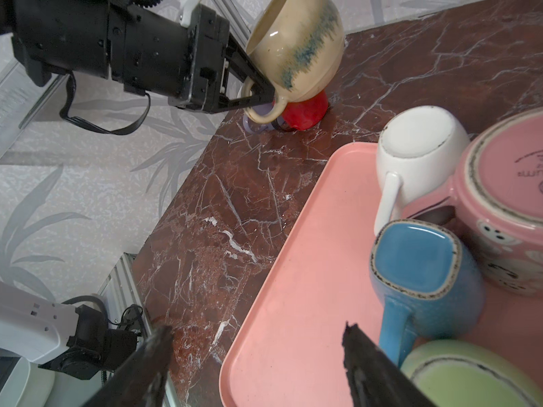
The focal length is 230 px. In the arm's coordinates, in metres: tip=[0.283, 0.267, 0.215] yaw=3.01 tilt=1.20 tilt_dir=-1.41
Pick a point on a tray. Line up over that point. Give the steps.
Tray: pixel (282, 365)
Spot straight below the gripper: (376, 364)
Error right in the picture ≈ -0.108 m
Error up in the picture ≈ 0.004 m
Picture right, in the arm's axes = (cos(yaw), sin(yaw)) = (cos(3.01), sin(3.01)) = (-0.991, 0.131)
Picture up, in the arm's axes = (-sin(yaw), cos(yaw)) = (-0.131, -0.991)
Move = error right × picture right + error up × picture up = -0.108 × (-0.991, 0.131) + 0.004 × (-0.131, -0.991) = (0.107, -0.018) m
Goal = tip + move = (0.283, 0.267) + (0.107, -0.018) = (0.390, 0.249) m
Length of the move = √(0.107² + (-0.018)²) = 0.109 m
Lined up before moving (within 0.02 m)? 0.109 ≥ 0.02, so no
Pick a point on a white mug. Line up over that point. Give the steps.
White mug: pixel (424, 139)
Spot straight below the gripper: (376, 364)
Error right in the picture ≈ 0.104 m
Error up in the picture ≈ 0.135 m
Picture right, in the arm's axes = (cos(yaw), sin(yaw)) = (cos(3.01), sin(3.01)) = (-0.991, 0.131)
Picture up, in the arm's axes = (-sin(yaw), cos(yaw)) = (-0.131, -0.991)
Move = error right × picture right + error up × picture up = 0.104 × (-0.991, 0.131) + 0.135 × (-0.131, -0.991) = (-0.121, -0.120) m
Goal = tip + move = (0.283, 0.267) + (-0.121, -0.120) = (0.162, 0.147) m
Length of the move = √((-0.121)² + (-0.120)²) = 0.170 m
Lined up before moving (within 0.02 m)? 0.170 ≥ 0.02, so no
